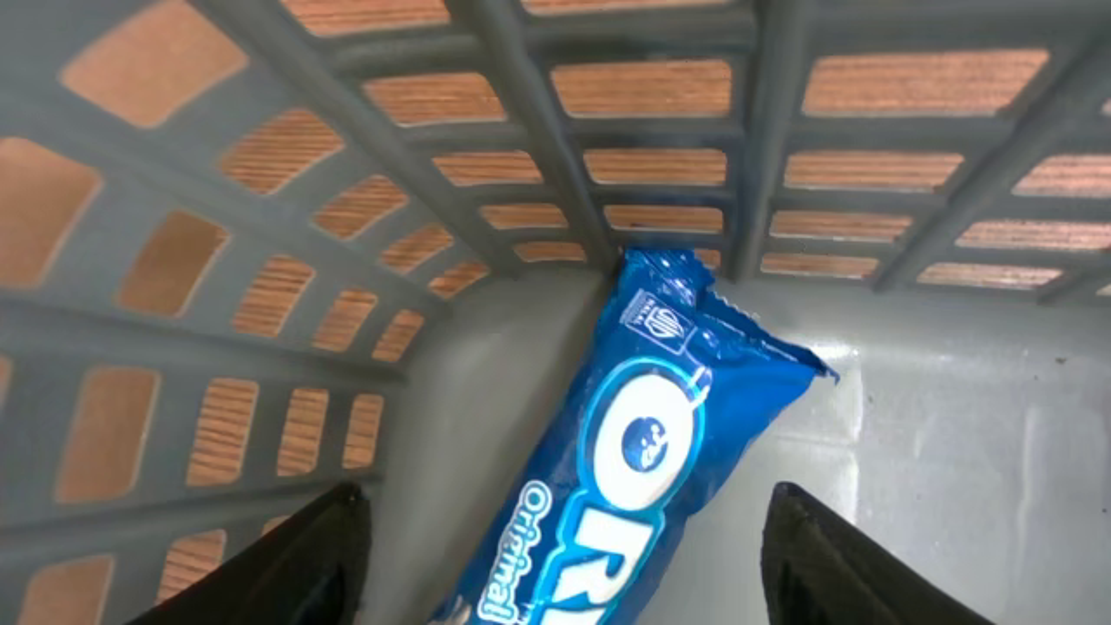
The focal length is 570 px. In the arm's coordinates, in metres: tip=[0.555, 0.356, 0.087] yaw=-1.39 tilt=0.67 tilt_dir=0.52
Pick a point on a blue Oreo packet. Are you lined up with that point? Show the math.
Blue Oreo packet: at (688, 379)
Going straight down, the gripper lands at: (577, 498)
Gap right in the image ≈ 0.022 m
Gap up in the image ≈ 0.024 m
Image right, in the arm's axes = (cos(yaw), sin(yaw)) = (cos(-1.39), sin(-1.39)) = (0.180, -0.984)
Image up, in the arm's axes = (-sin(yaw), cos(yaw)) = (0.984, 0.180)
Move = gap right × image right + gap up × image up = 0.022 × (0.180, -0.984) + 0.024 × (0.984, 0.180) = (0.028, -0.017) m
Target = tip + move = (0.555, 0.356) + (0.028, -0.017) = (0.583, 0.339) m
Distance to move = √(0.028² + (-0.017)²) = 0.033 m
Lined up (within 0.02 m)? 0.033 ≥ 0.02, so no
